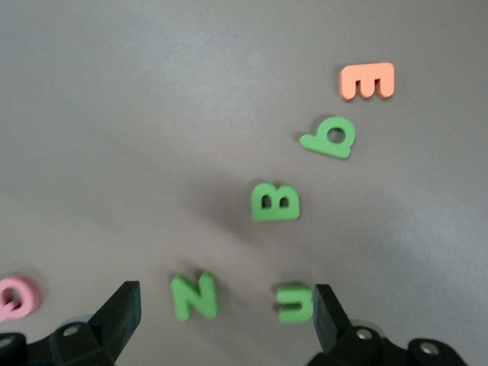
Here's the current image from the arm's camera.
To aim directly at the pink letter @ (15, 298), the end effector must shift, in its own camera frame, down.
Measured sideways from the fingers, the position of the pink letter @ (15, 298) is 17.1 cm to the left.
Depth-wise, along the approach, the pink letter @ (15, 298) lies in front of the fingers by 6.3 cm.
